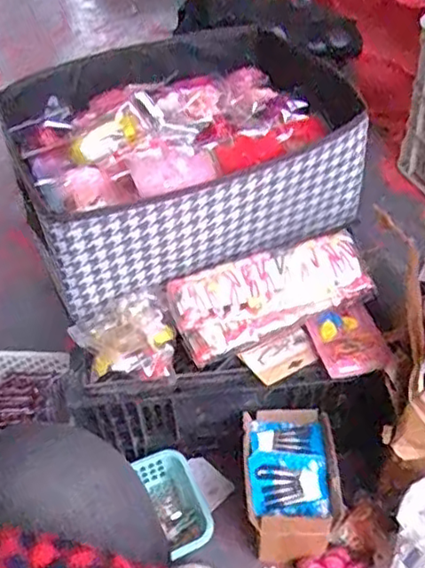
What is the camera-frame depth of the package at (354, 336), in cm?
72.4
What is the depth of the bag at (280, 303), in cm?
73.3
